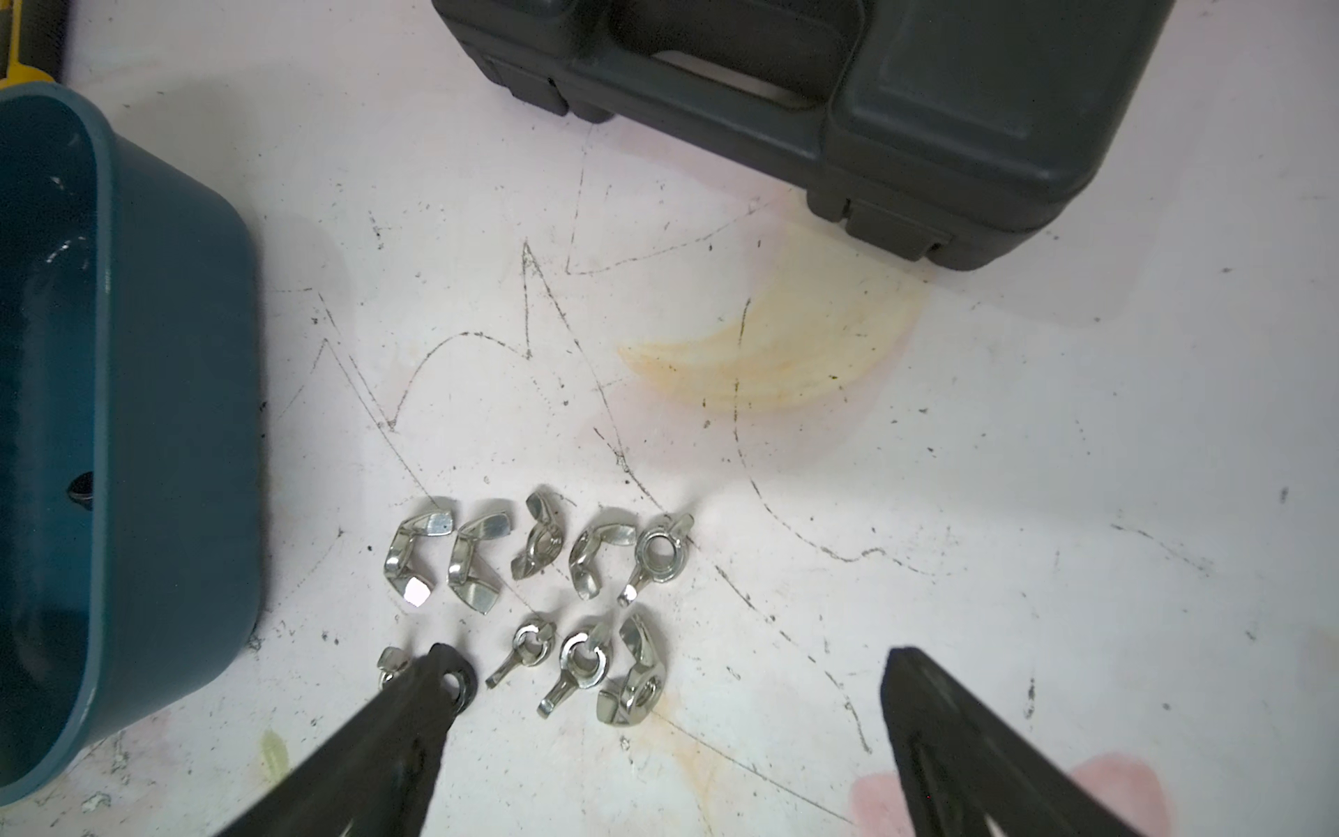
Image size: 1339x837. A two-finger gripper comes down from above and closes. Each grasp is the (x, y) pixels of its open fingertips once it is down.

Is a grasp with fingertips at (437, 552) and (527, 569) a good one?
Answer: Yes

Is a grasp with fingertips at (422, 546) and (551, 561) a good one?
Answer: No

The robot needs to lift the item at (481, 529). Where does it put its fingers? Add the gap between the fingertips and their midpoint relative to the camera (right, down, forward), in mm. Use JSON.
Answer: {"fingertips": [[444, 551], [521, 568]], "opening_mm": 36, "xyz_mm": [-76, 59, 197]}

